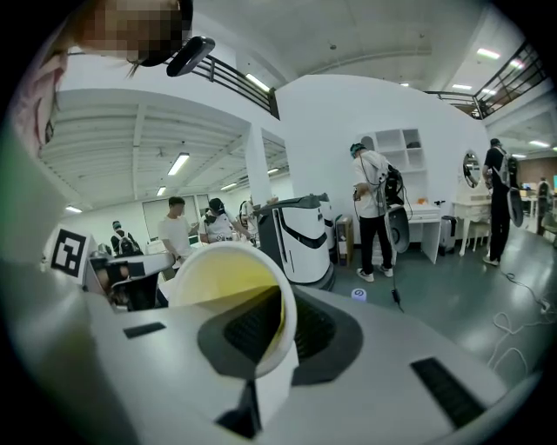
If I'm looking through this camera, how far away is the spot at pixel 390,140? ~138.6 centimetres.
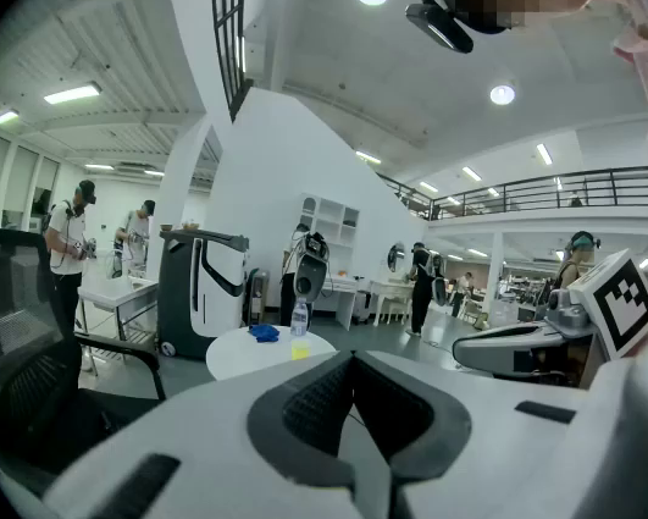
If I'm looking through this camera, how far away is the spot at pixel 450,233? ~456.8 centimetres.
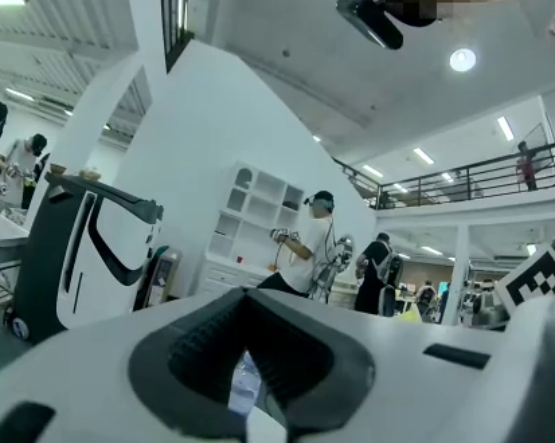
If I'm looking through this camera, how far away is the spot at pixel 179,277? ~211.8 centimetres.
